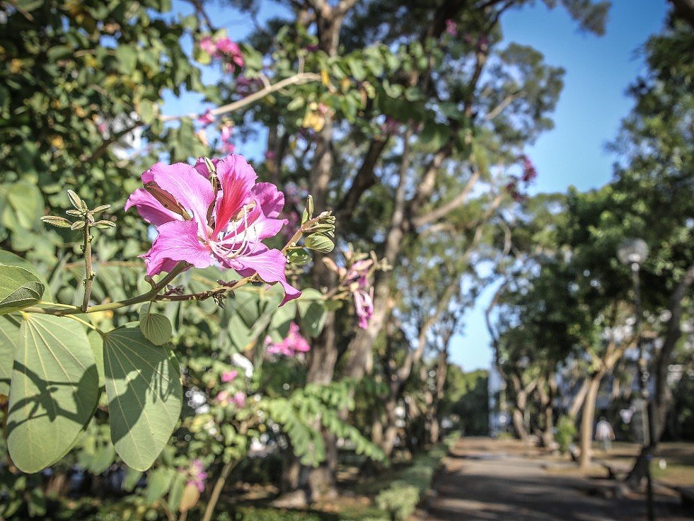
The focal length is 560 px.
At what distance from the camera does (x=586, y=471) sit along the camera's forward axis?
1589 centimetres

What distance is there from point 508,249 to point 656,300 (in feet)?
19.9

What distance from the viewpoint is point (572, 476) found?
1514cm

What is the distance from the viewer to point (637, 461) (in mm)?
12314

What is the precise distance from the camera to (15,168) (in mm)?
1827

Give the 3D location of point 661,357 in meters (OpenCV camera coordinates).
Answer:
(6.13, 1.89, 10.90)

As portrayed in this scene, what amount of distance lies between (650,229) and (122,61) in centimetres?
1304

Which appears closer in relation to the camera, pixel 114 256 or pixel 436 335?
pixel 114 256

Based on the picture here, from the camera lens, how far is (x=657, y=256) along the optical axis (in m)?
12.5

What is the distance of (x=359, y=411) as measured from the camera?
17788 millimetres

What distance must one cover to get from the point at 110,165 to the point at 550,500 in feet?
37.4

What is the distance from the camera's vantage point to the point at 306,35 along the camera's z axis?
9.13ft

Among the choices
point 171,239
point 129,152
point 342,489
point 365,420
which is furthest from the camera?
point 365,420

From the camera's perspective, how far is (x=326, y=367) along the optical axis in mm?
6783

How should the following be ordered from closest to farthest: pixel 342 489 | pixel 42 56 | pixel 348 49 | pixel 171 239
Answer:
pixel 171 239, pixel 42 56, pixel 348 49, pixel 342 489

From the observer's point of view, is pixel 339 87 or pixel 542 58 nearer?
pixel 339 87

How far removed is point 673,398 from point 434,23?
100 ft

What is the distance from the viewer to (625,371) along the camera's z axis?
29527mm

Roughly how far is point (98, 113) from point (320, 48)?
2.52 meters

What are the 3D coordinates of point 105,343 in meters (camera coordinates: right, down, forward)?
(-0.31, 0.11, 0.71)

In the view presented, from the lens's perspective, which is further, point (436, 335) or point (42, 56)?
point (436, 335)

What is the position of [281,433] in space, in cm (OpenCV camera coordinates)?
(-81, 213, 683)

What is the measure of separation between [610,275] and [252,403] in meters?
11.9
